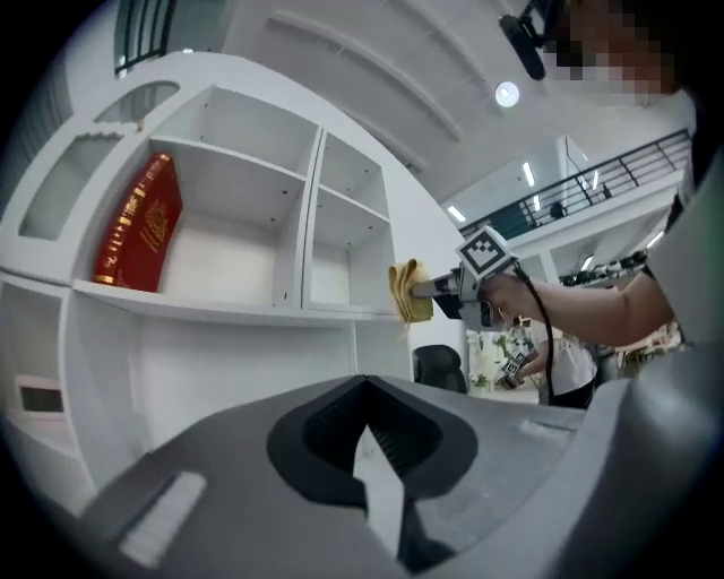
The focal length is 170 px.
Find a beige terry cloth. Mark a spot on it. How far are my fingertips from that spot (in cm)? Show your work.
Where the fingertips would meet: at (375, 368), depth ≈ 11.0 cm
Beige terry cloth: at (405, 276), depth ≈ 34.8 cm
Ahead = object depth - fingertip depth = 34.8 - 11.0 = 23.8 cm
Right of the fingertips ≈ 7.9 cm
Down from the fingertips ≈ -8.1 cm
Straight-line distance = √(ahead² + right² + down²) = √(23.8² + 7.9² + (-8.1)²) = 26.4 cm
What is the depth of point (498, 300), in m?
0.238
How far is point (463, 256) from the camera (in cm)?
24.8
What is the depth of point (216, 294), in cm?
38.0
